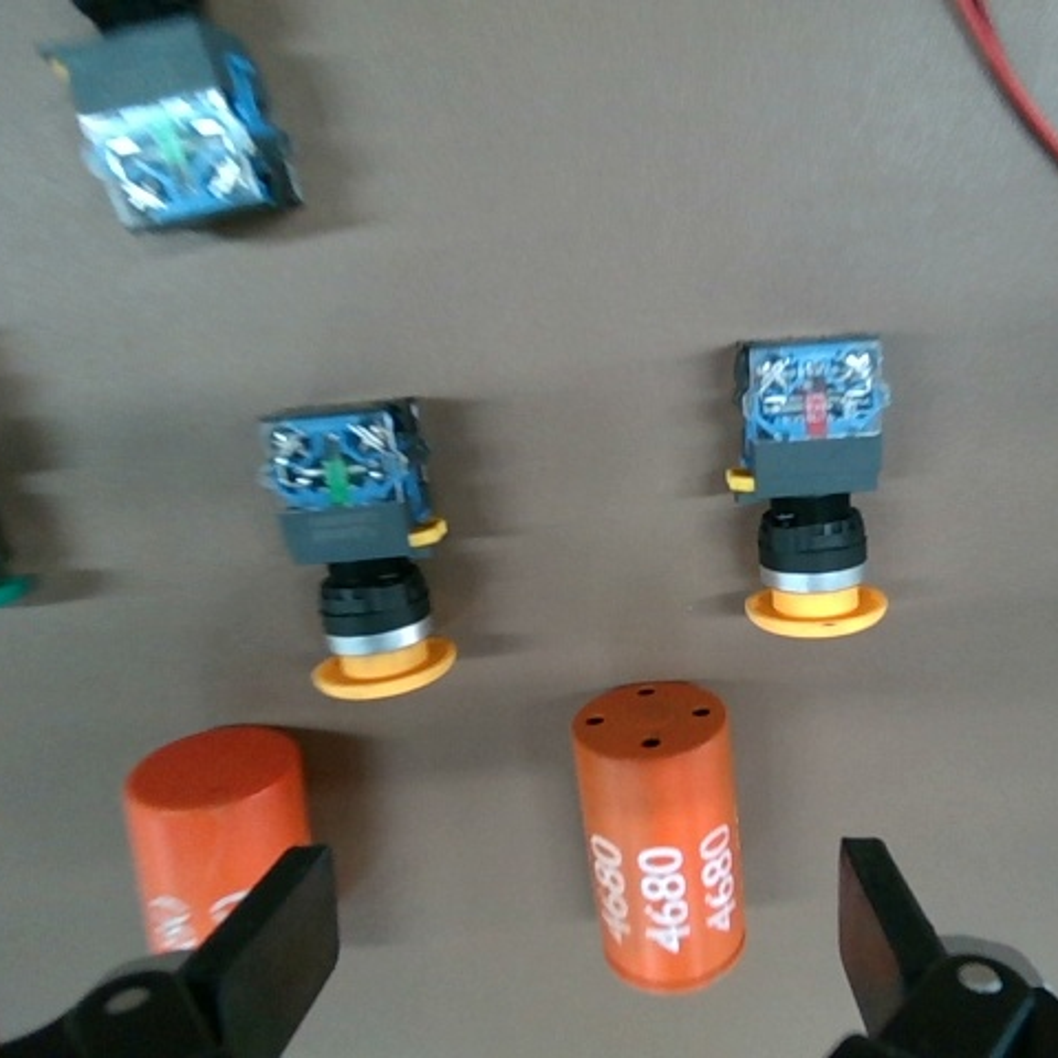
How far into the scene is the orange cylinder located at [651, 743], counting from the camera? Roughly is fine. Approx. 24 centimeters
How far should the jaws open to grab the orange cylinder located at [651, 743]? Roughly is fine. Approx. 4 centimeters
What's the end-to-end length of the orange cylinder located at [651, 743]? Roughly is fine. Approx. 9 centimeters
